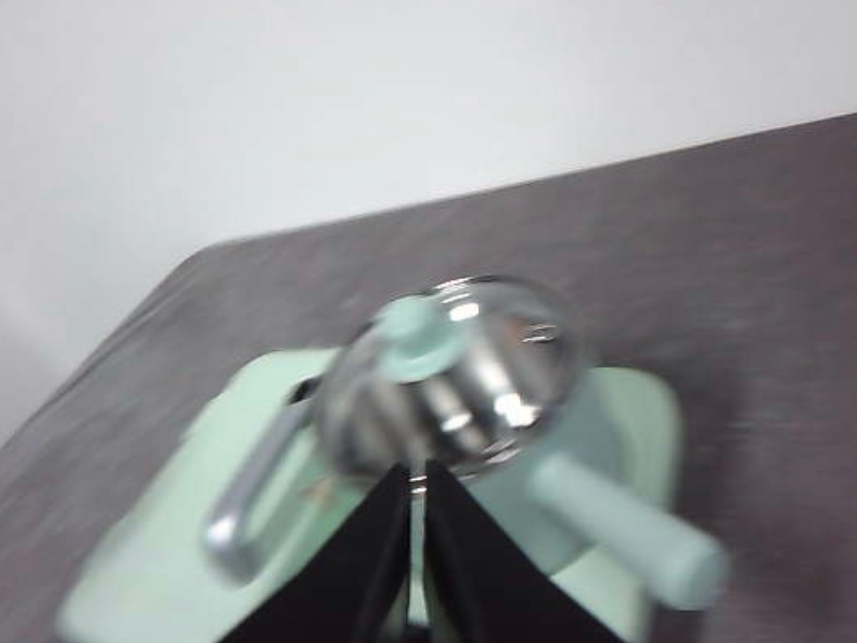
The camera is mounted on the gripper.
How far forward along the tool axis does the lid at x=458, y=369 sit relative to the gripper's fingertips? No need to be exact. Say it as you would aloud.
two hundred thirty-six millimetres
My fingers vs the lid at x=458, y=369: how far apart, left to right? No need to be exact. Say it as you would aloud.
right by twenty-three millimetres
